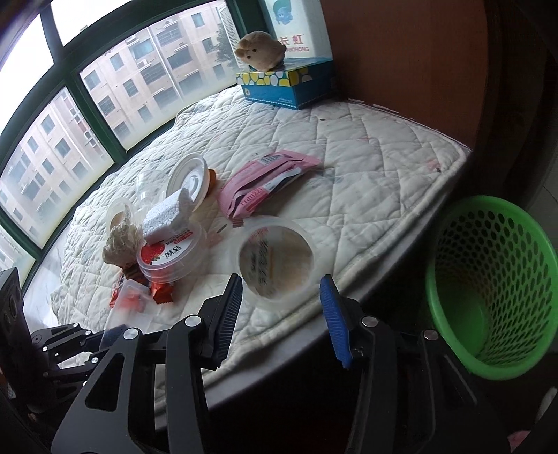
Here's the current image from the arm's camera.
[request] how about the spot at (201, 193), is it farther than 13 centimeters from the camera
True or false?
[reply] true
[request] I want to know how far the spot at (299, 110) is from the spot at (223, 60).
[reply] 50.0 centimeters
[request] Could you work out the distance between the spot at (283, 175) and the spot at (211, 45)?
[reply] 70.0 centimeters
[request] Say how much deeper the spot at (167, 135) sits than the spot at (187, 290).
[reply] 34.3 centimeters
